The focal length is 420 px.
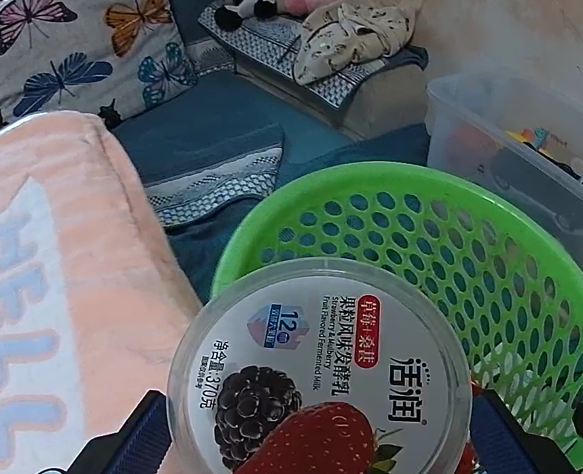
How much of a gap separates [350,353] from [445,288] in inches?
11.08

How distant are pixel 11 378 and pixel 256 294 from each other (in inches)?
7.01

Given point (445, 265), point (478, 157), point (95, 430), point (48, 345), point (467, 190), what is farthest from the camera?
point (478, 157)

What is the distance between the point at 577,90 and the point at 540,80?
83mm

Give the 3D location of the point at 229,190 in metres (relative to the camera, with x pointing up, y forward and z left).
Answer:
(0.085, 0.751, 0.113)

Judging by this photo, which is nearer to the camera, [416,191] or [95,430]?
[95,430]

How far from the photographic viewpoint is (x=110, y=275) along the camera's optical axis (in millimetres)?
248

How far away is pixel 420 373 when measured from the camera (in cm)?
10.8

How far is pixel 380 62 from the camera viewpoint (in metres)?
0.829

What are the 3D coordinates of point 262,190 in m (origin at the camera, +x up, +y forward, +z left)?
(0.084, 0.749, 0.053)

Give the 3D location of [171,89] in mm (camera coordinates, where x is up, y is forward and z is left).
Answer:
(415, 1077, 333)

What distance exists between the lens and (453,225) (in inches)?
12.94

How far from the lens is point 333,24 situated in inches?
33.80

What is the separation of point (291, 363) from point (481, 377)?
0.313m

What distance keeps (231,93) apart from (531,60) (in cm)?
76.3

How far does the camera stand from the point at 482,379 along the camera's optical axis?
34.8 centimetres

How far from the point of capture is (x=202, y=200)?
75.1 cm

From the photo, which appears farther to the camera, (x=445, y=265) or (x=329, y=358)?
(x=445, y=265)

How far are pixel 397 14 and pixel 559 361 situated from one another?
0.867 meters

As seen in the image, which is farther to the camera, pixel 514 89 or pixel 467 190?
pixel 514 89

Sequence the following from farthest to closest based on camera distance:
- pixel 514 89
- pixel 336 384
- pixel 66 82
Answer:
pixel 66 82
pixel 514 89
pixel 336 384

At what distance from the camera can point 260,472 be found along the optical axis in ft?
0.311

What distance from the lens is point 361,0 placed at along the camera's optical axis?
0.928 m
